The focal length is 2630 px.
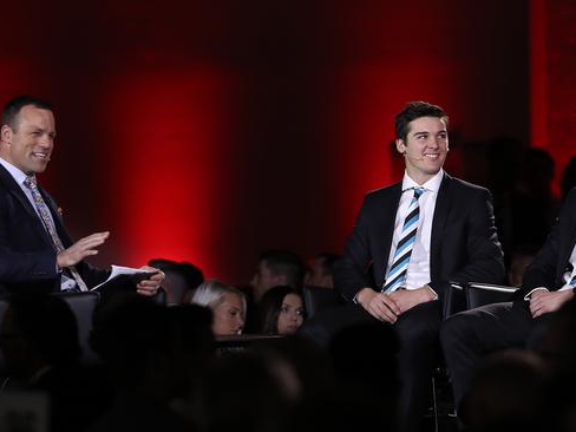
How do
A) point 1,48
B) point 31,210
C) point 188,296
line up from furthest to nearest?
1. point 1,48
2. point 188,296
3. point 31,210

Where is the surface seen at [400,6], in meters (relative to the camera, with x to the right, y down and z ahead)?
(0.73, -1.35, 16.98)

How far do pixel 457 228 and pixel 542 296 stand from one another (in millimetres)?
1066

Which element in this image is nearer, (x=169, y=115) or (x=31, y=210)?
(x=31, y=210)

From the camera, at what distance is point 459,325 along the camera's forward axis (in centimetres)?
977

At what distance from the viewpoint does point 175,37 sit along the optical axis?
1660 centimetres

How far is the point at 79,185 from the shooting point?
16.2 metres

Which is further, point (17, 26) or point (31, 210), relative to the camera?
point (17, 26)

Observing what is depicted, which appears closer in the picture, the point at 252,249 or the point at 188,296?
the point at 188,296

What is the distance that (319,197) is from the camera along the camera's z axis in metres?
17.0

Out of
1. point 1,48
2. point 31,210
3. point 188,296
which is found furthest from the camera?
point 1,48

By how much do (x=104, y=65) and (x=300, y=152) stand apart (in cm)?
145

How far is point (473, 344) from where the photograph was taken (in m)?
9.73

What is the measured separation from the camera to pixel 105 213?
1633 centimetres

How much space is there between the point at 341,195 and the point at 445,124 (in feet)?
19.1

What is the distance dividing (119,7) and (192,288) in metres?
2.54

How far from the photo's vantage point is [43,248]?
10.6 m

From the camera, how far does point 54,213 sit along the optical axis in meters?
11.2

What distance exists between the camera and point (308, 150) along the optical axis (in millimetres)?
16984

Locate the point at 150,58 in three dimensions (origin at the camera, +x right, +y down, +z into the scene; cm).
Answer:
(-87, -99, 1657)

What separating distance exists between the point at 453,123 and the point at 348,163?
2.39 ft

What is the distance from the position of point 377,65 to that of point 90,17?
196 cm

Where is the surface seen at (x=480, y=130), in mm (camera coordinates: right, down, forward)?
(1255, -556, 17064)
